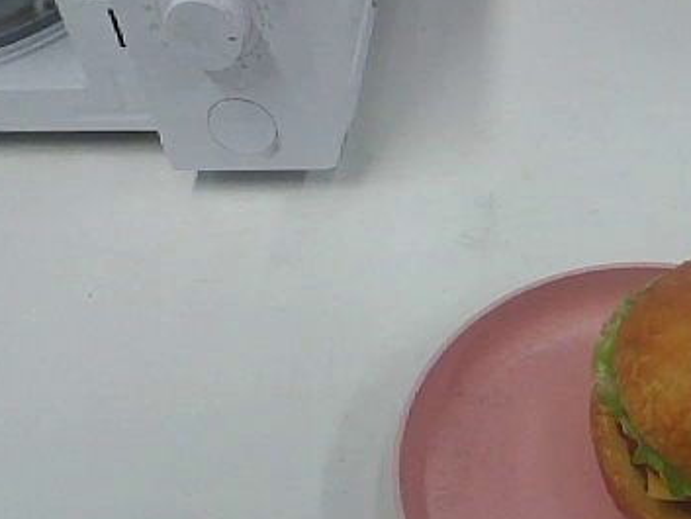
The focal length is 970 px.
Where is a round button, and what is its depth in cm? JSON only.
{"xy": [243, 128], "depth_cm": 51.0}
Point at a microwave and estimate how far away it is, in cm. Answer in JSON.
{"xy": [212, 32], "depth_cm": 44.9}
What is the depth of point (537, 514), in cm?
40.4
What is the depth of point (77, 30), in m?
0.474
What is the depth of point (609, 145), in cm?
55.8
